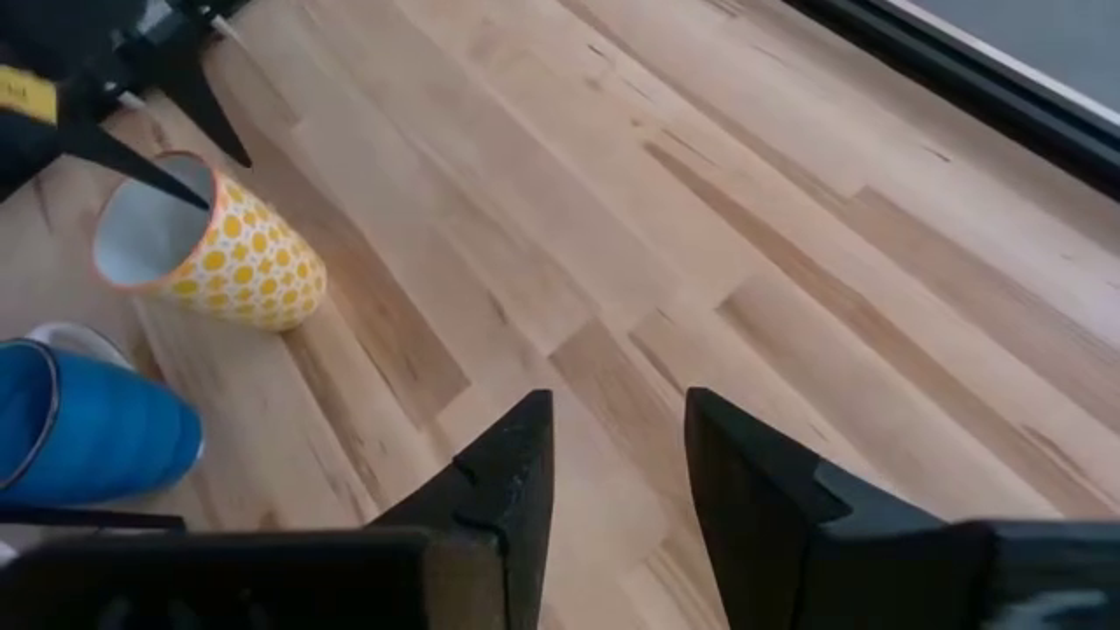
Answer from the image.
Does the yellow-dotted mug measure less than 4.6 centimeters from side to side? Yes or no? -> No
